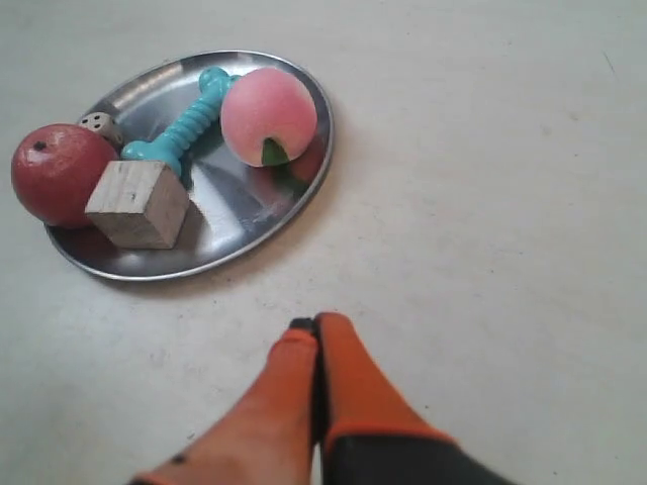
Prompt: Turn this photo 90° to the right: does the peach end up above or below the die at (x=97, y=121)?
a) above
b) below
Response: b

Prompt: With x set to the peach's center column, would img[:, x:] contain the die at (x=97, y=121)'s center?
a) yes
b) no
Response: b

